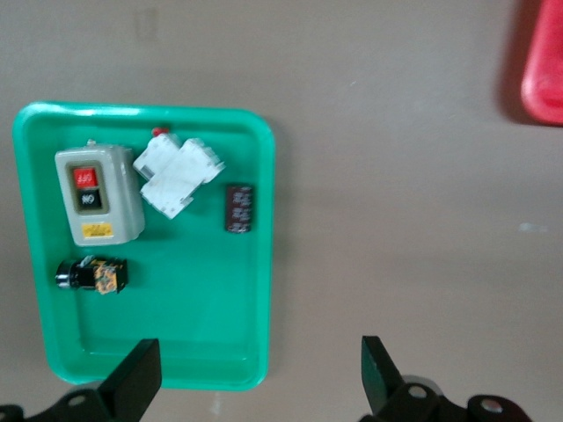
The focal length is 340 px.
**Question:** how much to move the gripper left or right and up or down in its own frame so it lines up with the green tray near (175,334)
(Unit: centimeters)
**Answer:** Left: 12.8 centimetres / down: 11.3 centimetres

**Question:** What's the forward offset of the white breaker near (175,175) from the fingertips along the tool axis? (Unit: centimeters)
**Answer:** Approximately 18.5 centimetres

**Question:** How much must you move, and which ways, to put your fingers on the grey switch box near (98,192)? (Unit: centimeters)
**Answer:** Left: 17.1 centimetres / up: 6.9 centimetres / forward: 17.2 centimetres

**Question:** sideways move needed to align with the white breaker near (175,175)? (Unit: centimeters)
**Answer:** Left: 9.9 centimetres

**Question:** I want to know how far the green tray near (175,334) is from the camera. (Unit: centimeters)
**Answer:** Approximately 43.1 centimetres

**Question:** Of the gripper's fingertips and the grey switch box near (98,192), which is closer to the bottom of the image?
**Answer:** The gripper's fingertips

